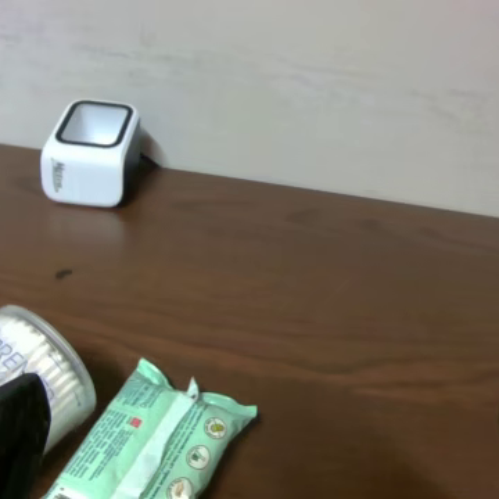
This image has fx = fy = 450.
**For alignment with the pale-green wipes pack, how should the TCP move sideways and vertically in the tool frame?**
62 mm left and 121 mm down should do it.

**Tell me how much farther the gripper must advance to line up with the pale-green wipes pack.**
I'd say 92 mm.

